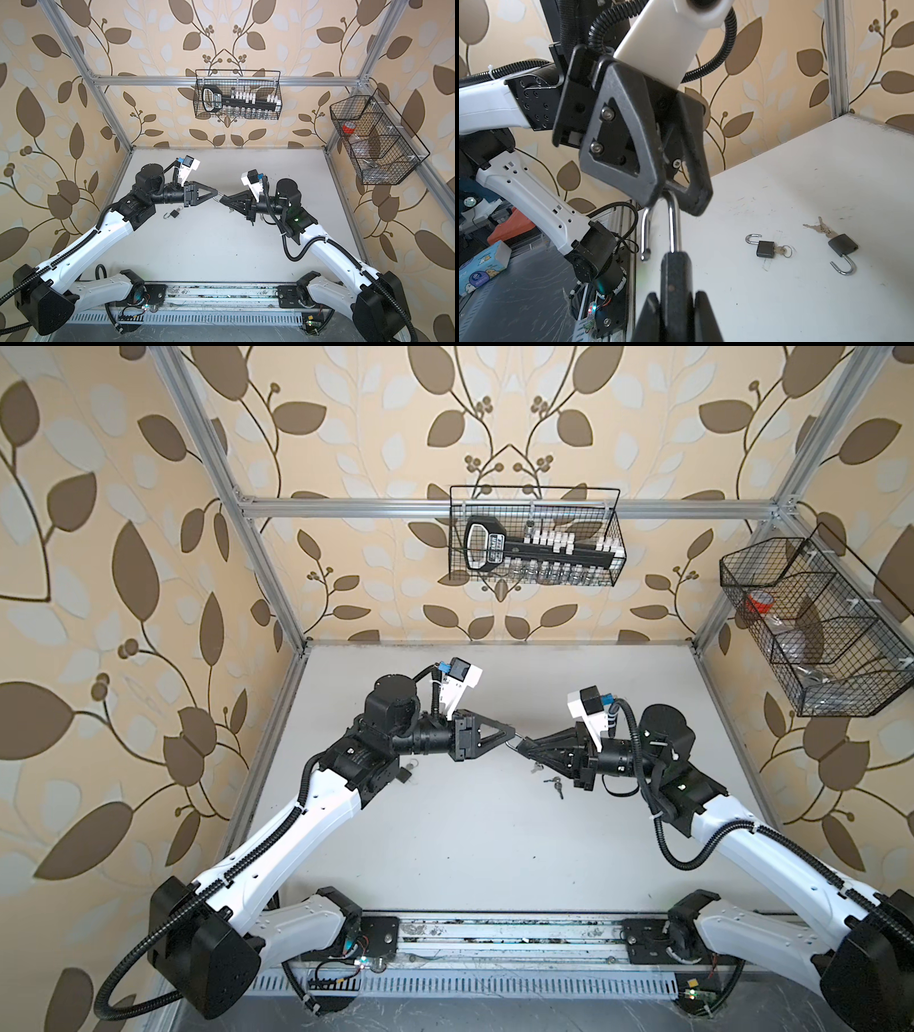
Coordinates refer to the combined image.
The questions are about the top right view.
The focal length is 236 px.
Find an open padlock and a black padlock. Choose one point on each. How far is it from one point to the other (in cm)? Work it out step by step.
Open padlock: pixel (843, 246), depth ≈ 39.2 cm
Black padlock: pixel (674, 279), depth ≈ 8.9 cm
Gap across the image ≈ 28.6 cm
Depth gap = 39.2 - 8.9 = 30.3 cm
Straight-line distance = √(gap across the image² + depth gap²) = √(28.6² + 30.3²) = 41.7 cm
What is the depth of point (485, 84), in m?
0.29
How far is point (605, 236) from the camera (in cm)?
47.4
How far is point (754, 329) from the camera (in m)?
0.36
